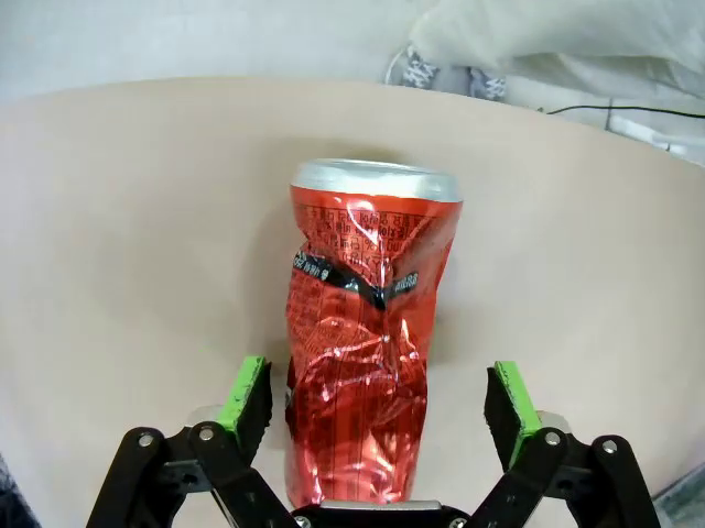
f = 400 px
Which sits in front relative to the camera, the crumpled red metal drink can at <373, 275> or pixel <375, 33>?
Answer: the crumpled red metal drink can at <373, 275>
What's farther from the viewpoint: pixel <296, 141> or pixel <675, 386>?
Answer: pixel <675, 386>
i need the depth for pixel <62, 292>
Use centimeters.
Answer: 13.4 cm
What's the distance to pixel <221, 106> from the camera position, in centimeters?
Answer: 12.9 cm
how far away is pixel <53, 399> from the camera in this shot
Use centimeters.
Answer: 14.5 cm
